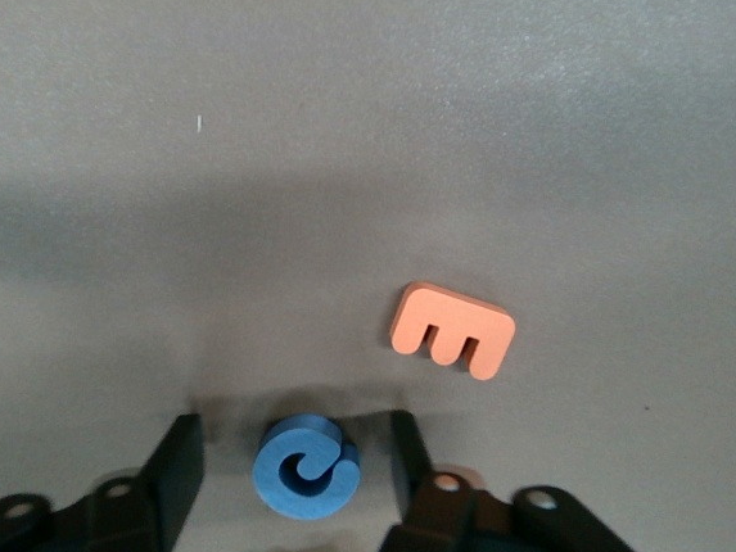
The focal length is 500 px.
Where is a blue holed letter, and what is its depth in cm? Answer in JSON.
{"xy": [306, 471], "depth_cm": 14.8}
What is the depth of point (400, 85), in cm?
13.0
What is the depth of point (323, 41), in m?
0.13
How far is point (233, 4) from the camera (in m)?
0.13
